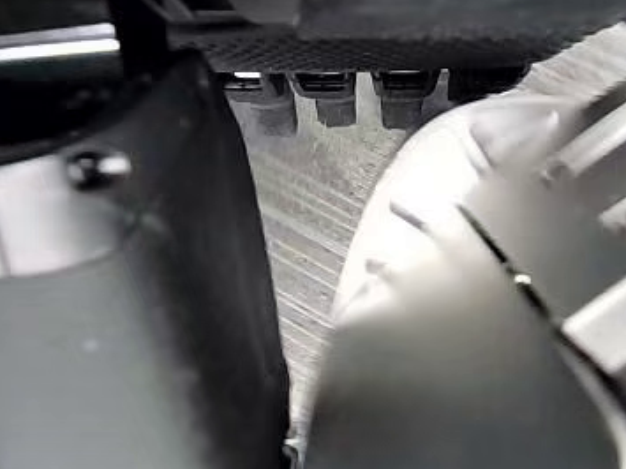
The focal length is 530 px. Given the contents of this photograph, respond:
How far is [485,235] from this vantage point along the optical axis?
0.113 meters

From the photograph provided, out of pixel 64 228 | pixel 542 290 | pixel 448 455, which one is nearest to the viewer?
pixel 64 228

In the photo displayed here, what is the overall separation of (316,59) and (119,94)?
37 millimetres

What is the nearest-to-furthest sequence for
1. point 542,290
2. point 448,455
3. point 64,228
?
point 64,228, point 448,455, point 542,290

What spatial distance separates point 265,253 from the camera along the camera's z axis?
0.227 feet

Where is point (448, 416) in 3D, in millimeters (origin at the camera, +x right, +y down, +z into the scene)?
(19, 26, 75)

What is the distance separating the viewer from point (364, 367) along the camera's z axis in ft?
0.283

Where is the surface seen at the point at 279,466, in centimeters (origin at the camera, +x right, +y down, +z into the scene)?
(-0.4, 3.1, 7.3)

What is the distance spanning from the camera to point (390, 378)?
8.3cm

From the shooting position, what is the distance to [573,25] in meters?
0.061

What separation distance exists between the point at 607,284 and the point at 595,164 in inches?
1.34

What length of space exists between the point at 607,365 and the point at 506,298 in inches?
0.78

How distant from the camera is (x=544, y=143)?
126mm

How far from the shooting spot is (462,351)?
83 millimetres

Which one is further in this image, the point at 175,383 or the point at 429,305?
the point at 429,305

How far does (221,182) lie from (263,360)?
23 mm

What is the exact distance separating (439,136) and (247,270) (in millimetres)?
79

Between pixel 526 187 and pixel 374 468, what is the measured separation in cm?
7.5

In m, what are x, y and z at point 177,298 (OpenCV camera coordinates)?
(-0.013, 0.006, 0.052)

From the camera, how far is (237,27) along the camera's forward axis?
0.065m

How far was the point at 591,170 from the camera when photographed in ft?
0.387

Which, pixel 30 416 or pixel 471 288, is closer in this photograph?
pixel 30 416
